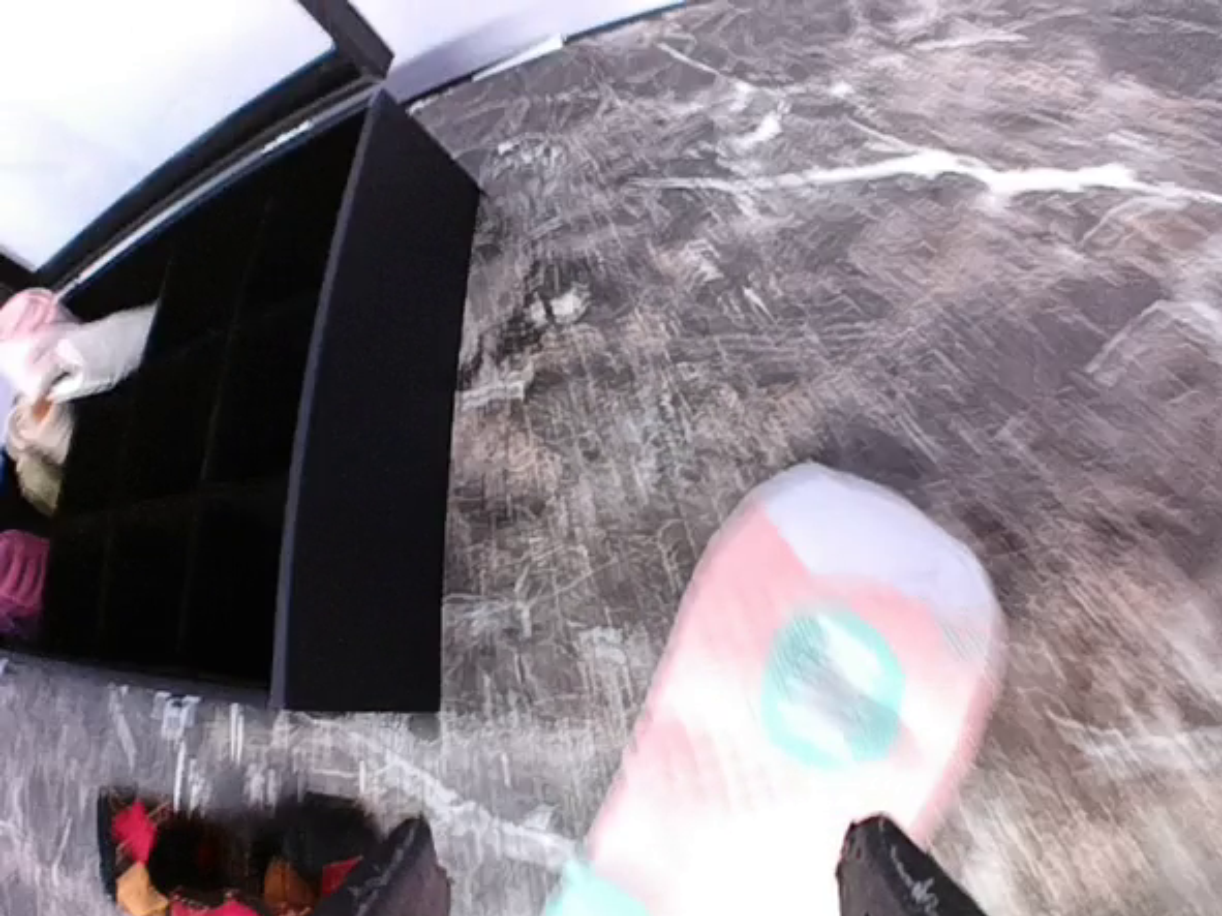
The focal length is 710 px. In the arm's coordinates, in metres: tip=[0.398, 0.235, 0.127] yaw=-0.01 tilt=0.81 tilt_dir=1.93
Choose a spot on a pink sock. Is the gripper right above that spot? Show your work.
Pink sock: at (807, 706)
Going straight down, the gripper lands at: (782, 779)
Gap right in the image ~ 0.008 m
Gap up in the image ~ 0.021 m
Image right, in the arm's axes = (cos(yaw), sin(yaw)) = (cos(-0.01), sin(-0.01)) = (1.000, -0.010)
Image up, in the arm's axes = (-sin(yaw), cos(yaw)) = (0.010, 1.000)
Move = gap right * image right + gap up * image up = 0.008 * (1.000, -0.010) + 0.021 * (0.010, 1.000) = (0.008, 0.021) m
Target = tip + move = (0.398, 0.235) + (0.008, 0.021) = (0.406, 0.256) m
Length of the move = sqrt(0.008**2 + 0.021**2) = 0.022 m
Lined up (within 0.02 m)? 0.022 >= 0.02, so no
